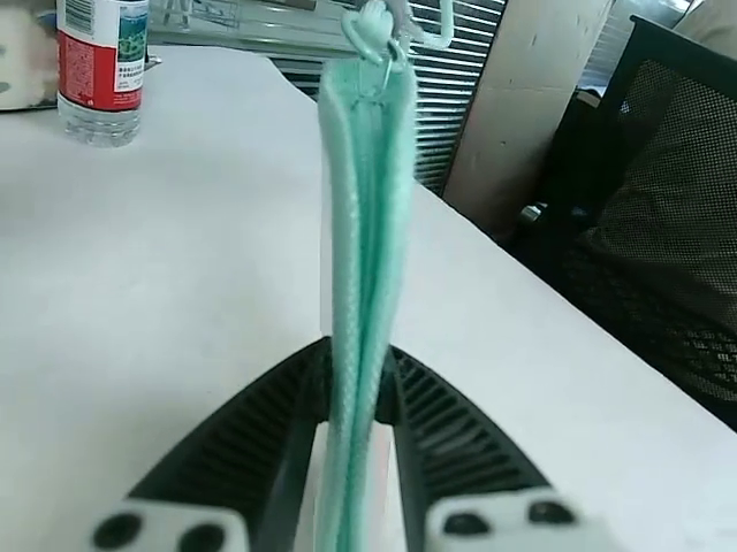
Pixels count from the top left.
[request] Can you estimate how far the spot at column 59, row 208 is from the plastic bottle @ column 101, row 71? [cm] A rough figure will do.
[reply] 12 cm
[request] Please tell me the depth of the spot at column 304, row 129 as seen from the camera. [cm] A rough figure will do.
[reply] 55 cm
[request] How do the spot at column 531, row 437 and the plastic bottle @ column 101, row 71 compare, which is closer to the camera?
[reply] the spot at column 531, row 437
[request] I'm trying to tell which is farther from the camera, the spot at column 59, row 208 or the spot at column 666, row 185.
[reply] the spot at column 666, row 185
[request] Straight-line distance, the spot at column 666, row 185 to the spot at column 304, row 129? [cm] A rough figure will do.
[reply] 53 cm
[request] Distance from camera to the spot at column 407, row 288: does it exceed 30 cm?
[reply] yes
